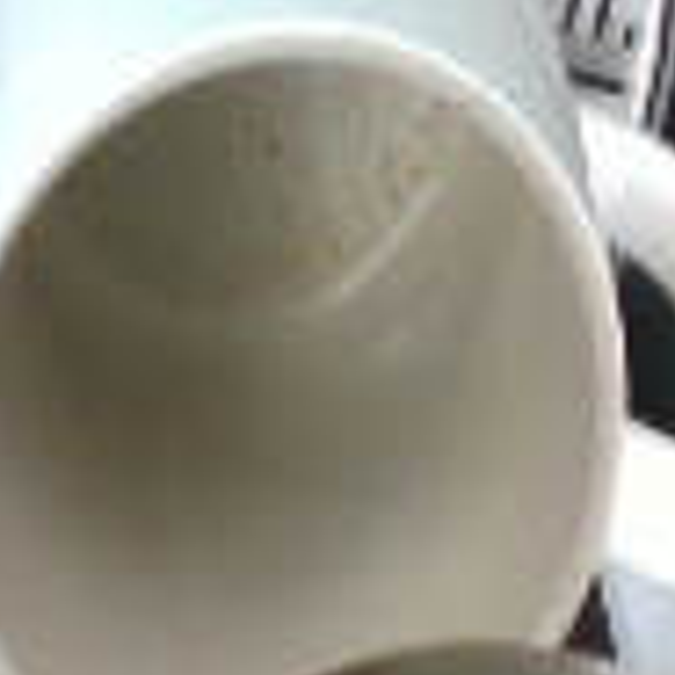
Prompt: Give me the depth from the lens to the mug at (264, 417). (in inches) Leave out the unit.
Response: 12.5

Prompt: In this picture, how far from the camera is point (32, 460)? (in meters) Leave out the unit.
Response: 0.279

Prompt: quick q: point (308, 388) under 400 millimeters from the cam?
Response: Yep

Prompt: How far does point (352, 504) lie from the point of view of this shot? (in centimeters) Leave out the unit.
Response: 30.0

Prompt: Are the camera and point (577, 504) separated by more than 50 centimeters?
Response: Nope

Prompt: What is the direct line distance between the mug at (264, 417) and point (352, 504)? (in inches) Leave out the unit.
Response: 1.0

